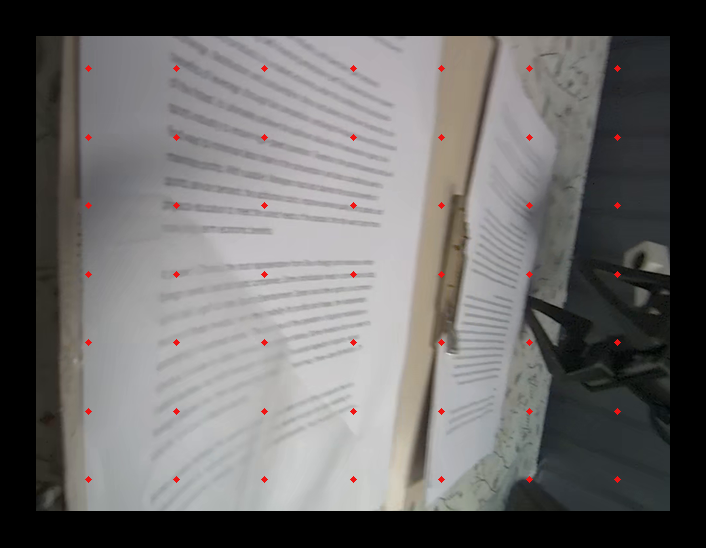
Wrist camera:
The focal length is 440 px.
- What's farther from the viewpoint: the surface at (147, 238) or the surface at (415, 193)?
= surface at (415, 193)
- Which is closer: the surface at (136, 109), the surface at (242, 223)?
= surface at (136, 109)
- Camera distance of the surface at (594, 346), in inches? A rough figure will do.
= 19
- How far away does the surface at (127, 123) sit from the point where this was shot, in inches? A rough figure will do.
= 5
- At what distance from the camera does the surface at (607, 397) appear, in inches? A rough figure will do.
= 30
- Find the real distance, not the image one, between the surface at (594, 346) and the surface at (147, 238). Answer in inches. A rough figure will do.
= 19
